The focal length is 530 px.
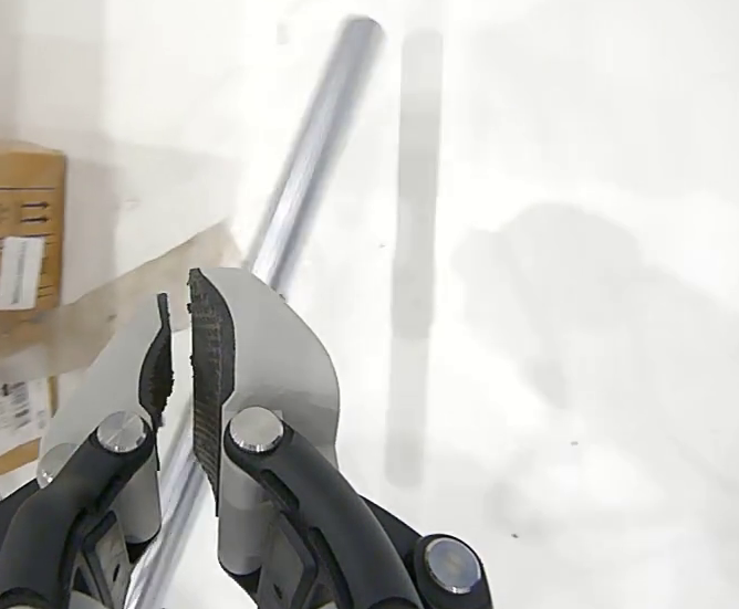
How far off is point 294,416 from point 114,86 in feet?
0.936

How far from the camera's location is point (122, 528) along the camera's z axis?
79 mm

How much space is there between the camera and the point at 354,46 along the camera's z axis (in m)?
0.222

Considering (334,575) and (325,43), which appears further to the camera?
(325,43)

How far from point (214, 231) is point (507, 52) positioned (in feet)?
0.527

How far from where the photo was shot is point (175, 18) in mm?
262

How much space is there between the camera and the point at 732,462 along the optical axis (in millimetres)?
200

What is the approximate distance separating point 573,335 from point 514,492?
0.226 ft

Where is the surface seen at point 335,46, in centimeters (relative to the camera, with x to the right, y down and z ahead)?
(-1.6, -11.1, 22.6)

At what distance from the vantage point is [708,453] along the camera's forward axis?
0.663 ft

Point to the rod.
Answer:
(315, 130)

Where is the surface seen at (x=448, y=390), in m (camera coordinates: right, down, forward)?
(0.030, 0.036, 0.236)

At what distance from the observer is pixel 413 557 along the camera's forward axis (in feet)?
0.257

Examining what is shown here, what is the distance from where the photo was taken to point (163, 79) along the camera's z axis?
0.895 feet

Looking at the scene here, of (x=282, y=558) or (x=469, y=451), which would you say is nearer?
(x=282, y=558)

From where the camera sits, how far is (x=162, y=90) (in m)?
0.274

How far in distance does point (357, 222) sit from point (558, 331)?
0.298ft

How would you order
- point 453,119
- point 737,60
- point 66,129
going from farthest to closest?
point 66,129, point 453,119, point 737,60
